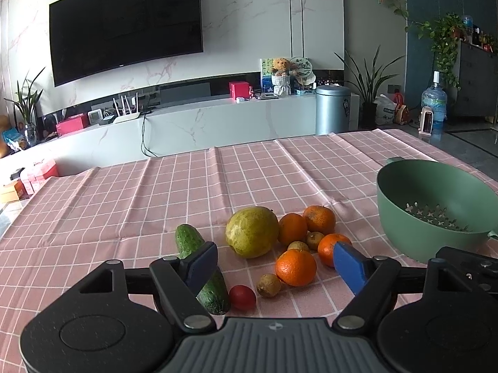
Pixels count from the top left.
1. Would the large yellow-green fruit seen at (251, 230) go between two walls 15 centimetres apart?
Yes.
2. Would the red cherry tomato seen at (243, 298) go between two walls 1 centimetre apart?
No.
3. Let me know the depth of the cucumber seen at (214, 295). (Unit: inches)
9.2 inches.
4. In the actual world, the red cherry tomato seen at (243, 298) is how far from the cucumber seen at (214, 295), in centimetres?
3.0 centimetres.
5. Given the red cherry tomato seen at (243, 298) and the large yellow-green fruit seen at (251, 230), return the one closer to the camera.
The red cherry tomato.
